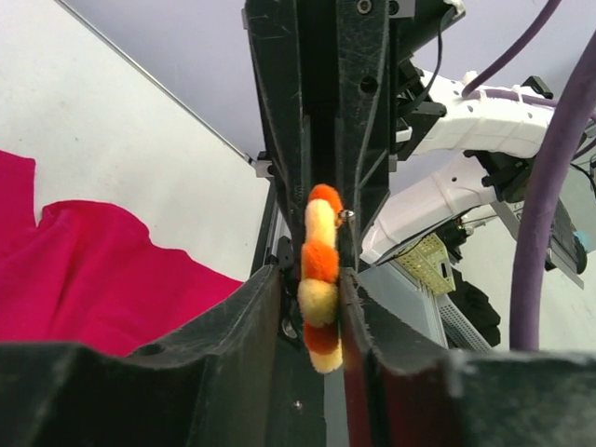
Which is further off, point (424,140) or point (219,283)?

Point (219,283)

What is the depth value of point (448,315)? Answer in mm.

~1168 millimetres

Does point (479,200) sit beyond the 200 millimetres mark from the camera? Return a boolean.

True

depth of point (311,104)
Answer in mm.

~188 millimetres

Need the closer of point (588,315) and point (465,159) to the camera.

Point (465,159)

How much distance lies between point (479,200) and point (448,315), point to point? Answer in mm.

~777 millimetres

